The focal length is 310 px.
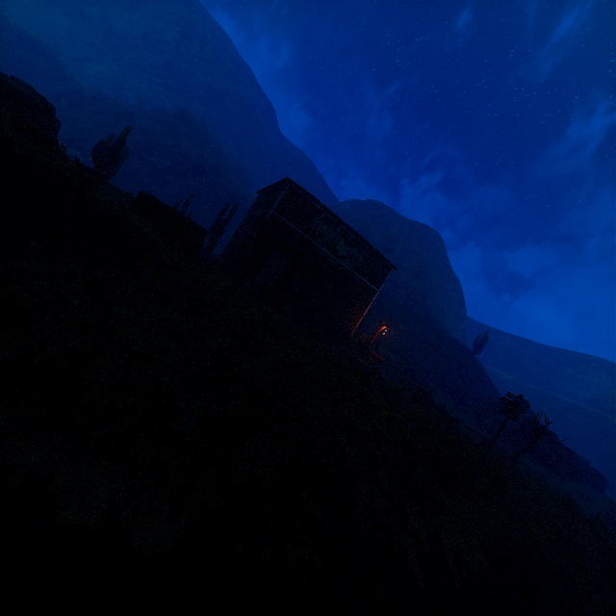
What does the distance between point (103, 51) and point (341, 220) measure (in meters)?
85.5

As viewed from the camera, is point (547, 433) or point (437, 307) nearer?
point (547, 433)

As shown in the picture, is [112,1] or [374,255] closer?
[374,255]

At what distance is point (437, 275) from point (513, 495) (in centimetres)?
4982

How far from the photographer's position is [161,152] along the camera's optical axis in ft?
145

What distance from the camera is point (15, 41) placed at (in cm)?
4919

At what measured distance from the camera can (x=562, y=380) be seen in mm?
77375

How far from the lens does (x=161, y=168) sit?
140 ft

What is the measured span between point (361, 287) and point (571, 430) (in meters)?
53.6

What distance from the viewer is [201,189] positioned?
44469 millimetres

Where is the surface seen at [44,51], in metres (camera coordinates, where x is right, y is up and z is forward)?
(-44.98, 43.83, 52.62)

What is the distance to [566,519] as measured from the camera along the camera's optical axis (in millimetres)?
13023

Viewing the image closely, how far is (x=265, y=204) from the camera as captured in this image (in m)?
21.5

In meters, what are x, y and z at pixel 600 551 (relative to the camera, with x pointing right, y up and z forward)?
(11.96, -9.95, 12.61)

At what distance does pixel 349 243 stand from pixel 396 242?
39347 millimetres

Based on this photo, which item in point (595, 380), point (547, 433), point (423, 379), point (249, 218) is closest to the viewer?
point (547, 433)

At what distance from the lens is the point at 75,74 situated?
2383 inches

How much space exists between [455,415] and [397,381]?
6620mm

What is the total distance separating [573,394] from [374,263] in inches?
3196

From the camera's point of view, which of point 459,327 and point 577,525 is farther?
point 459,327

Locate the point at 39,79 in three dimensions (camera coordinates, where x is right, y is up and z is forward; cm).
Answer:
(-4401, 3753, 5056)

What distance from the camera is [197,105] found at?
7706 cm

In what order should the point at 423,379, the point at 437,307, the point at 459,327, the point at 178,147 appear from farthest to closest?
the point at 459,327, the point at 437,307, the point at 178,147, the point at 423,379
